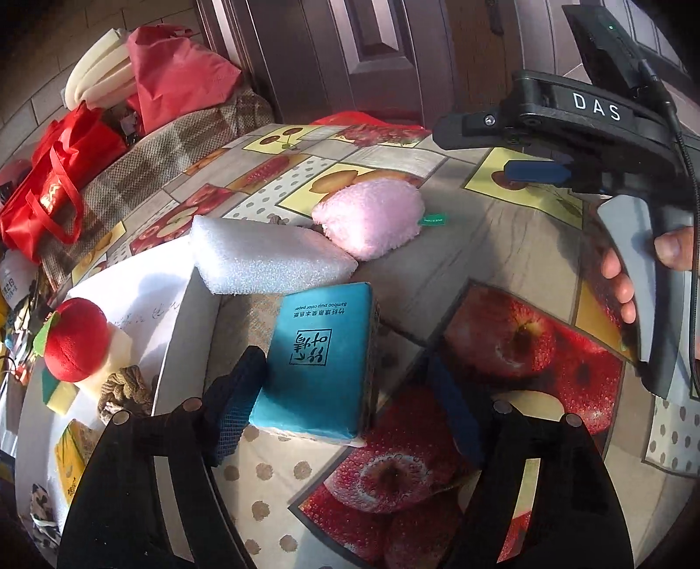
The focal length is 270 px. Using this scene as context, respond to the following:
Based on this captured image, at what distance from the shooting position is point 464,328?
0.13 metres

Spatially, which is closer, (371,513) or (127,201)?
(371,513)

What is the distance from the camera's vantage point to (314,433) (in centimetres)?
9.2

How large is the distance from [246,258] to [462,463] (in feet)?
0.44

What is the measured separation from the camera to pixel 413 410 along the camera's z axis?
0.11 meters

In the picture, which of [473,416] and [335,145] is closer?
[473,416]

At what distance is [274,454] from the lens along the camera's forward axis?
10.8 cm

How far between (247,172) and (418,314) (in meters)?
0.33

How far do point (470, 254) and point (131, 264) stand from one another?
28.1cm

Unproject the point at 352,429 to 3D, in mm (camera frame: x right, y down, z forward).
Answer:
(2, 52, 89)

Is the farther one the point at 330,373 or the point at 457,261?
the point at 457,261

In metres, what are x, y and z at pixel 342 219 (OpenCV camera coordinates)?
(-0.002, -0.042, 0.165)

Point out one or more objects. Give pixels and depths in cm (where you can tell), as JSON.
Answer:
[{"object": "pink plush", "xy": [372, 219], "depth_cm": 16.2}, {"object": "white foam block", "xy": [271, 258], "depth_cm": 12.7}, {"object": "fruit-print tablecloth", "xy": [503, 245], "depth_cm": 16.5}, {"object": "red plush apple", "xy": [76, 339]}, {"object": "blue tissue pack", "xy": [317, 359], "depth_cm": 11.0}, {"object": "white box", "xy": [183, 333], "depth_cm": 12.7}]

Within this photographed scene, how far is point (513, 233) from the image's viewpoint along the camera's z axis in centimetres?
17.1

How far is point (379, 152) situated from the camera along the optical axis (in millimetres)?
297

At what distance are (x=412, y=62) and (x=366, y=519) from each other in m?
0.73

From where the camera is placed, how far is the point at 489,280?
0.491ft

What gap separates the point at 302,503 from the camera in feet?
0.30
